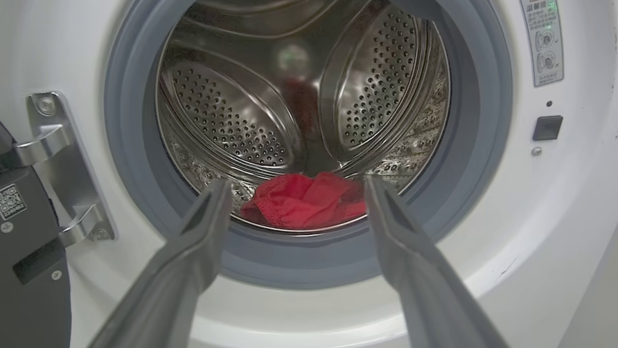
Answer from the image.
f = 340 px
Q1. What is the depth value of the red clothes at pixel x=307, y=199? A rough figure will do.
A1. It's roughly 0.46 metres from the lens.

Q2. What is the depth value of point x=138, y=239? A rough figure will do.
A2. It's roughly 0.33 metres from the lens.

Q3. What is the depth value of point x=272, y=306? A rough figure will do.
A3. It's roughly 0.39 metres from the lens.

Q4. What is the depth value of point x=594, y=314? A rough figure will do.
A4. It's roughly 0.66 metres from the lens.

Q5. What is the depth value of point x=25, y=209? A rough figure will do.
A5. It's roughly 0.24 metres from the lens.

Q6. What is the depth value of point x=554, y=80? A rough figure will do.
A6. It's roughly 0.28 metres from the lens.

